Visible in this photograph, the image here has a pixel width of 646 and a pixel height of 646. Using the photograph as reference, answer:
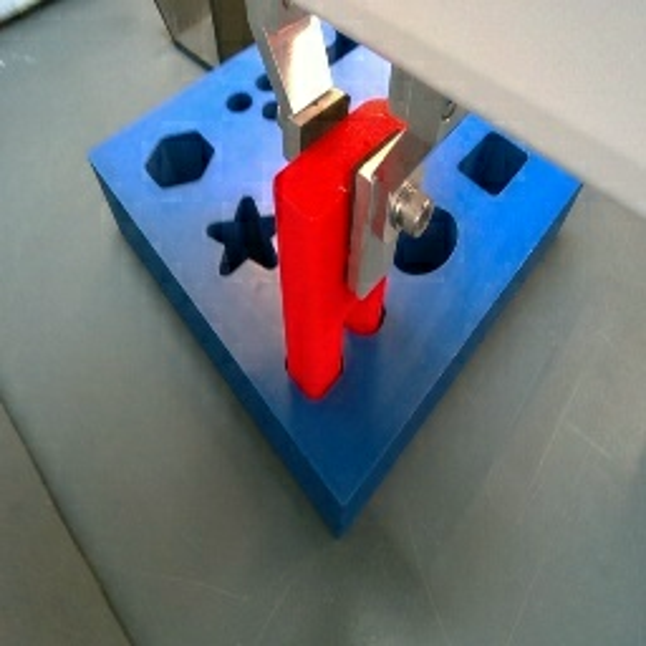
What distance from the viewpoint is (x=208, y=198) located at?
233mm

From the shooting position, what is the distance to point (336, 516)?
172 mm

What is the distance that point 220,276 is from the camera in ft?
0.682

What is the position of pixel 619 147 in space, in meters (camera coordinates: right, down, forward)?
(0.045, -0.020, 0.058)

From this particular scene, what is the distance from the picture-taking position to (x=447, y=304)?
0.200 meters

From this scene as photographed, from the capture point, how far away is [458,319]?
196 millimetres

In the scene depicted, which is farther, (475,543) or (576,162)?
(475,543)

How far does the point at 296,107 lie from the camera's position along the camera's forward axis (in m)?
0.125

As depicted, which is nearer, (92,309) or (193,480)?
(193,480)

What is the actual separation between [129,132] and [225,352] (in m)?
0.148

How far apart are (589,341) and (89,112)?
1.364ft

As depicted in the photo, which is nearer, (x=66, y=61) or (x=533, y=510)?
(x=533, y=510)

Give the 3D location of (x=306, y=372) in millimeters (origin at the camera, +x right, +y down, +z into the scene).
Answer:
(-4, 15, 166)

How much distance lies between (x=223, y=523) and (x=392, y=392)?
10.1cm

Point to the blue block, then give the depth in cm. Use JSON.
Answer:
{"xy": [177, 240], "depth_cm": 21.8}

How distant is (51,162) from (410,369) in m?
0.315

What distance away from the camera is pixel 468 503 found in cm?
20.7

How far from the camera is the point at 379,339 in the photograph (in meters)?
0.191
